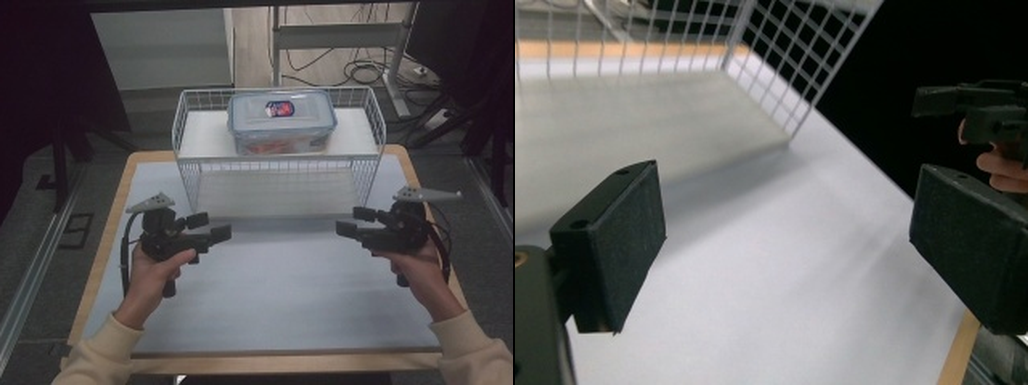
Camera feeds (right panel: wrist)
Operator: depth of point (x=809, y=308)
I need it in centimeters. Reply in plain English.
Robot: Around 31.2 cm.
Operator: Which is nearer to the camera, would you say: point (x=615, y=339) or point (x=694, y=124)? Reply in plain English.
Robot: Point (x=615, y=339).
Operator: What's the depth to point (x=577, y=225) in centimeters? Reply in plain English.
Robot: Maybe 7.1 cm.
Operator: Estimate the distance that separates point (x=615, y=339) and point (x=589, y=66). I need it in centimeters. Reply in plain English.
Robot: Close to 30.8 cm.
